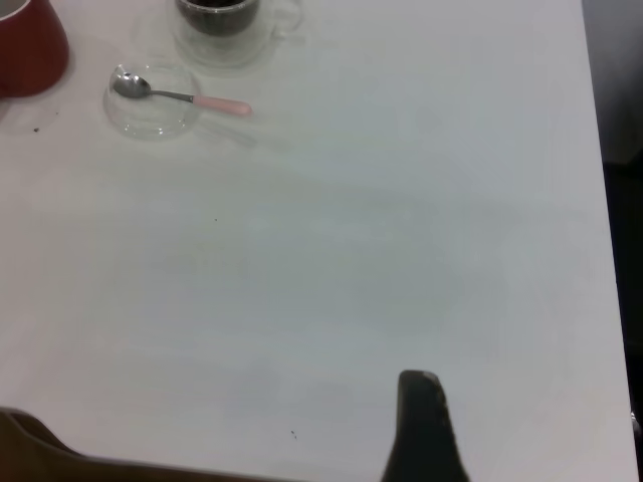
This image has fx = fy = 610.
The spot at pixel 76,439 sits 43.1 cm from the camera.
The spot at pixel 610,360 lies at roughly 48.2 cm from the camera.
Between the spot at pixel 620,83 and the spot at pixel 18,166, the object deeper in the scene is the spot at pixel 620,83.
From the viewpoint of this photo, the spot at pixel 413,207 is 53.3 cm away.
Relative to the camera, the spot at pixel 559,314 sits at a depth of 49.7 cm.
The camera is separated from the spot at pixel 353,140 by 56.1 cm.
